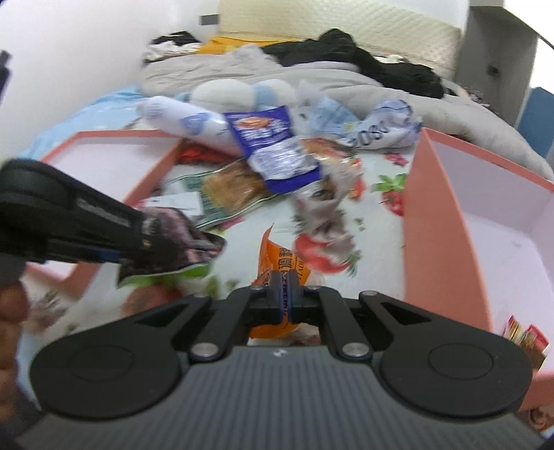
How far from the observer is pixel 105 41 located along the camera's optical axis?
1.019m

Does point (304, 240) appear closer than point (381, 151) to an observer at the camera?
Yes

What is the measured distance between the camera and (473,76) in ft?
4.415

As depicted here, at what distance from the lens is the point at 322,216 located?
0.302m

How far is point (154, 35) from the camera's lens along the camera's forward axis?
144.0cm

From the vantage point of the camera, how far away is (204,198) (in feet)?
1.049

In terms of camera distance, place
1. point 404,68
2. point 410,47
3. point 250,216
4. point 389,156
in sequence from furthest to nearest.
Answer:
point 410,47 > point 404,68 > point 389,156 > point 250,216

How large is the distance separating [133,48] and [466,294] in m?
2.030

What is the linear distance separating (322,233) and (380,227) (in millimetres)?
83

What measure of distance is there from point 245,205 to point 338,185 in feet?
0.394

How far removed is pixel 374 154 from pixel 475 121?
1.379 feet

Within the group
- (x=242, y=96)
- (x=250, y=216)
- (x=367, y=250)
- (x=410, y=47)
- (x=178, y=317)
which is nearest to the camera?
(x=178, y=317)

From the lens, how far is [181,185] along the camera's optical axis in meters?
0.340

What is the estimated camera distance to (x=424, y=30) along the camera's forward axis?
4.127 feet

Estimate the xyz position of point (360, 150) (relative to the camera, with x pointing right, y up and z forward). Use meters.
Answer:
(0.154, 0.124, 0.473)

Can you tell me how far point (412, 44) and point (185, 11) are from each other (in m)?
1.804

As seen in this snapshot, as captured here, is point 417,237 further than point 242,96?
No

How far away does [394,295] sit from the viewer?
0.240m

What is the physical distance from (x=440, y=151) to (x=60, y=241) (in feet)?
1.398

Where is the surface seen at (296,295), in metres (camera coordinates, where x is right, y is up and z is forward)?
(0.006, -0.032, 0.100)

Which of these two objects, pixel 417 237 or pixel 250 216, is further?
pixel 250 216

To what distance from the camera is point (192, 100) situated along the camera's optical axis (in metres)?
0.420

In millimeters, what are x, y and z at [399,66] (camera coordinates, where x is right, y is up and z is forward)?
(436, 548, 761)
